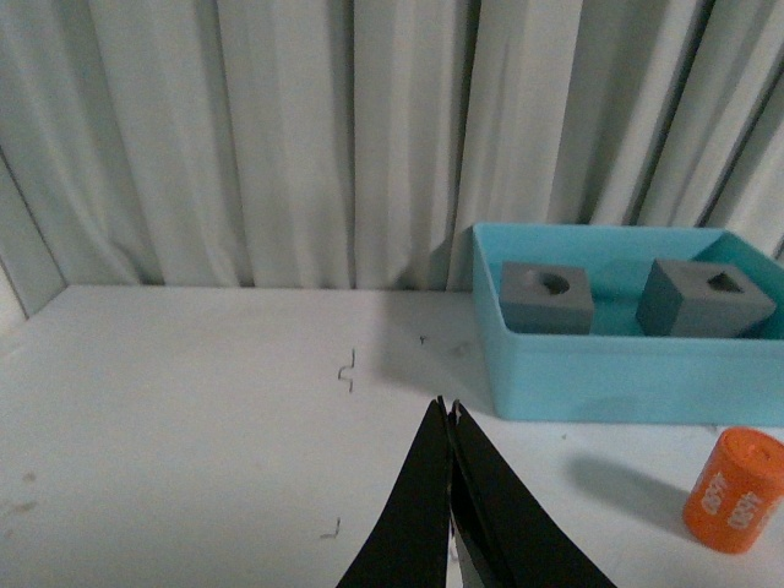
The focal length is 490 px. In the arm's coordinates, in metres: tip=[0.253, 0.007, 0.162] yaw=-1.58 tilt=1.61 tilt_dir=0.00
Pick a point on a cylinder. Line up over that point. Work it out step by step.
Cylinder: pixel (734, 490)
Spot straight below the gripper: below the image
Offset right in the image ≈ 0.228 m
Offset up in the image ≈ 0.149 m
Image right, in the arm's axes = (cos(yaw), sin(yaw)) = (cos(-1.58), sin(-1.58)) = (-0.009, -1.000)
Image up, in the arm's axes = (-sin(yaw), cos(yaw)) = (1.000, -0.009)
Move = offset right * image right + offset up * image up = 0.228 * (-0.009, -1.000) + 0.149 * (1.000, -0.009) = (0.147, -0.229) m
Goal = tip + move = (0.253, 0.007) + (0.147, -0.229) = (0.400, -0.222) m
Distance to move = sqrt(0.147^2 + (-0.229)^2) = 0.272 m
Lined up before moving (within 0.02 m)? 0.272 >= 0.02, so no
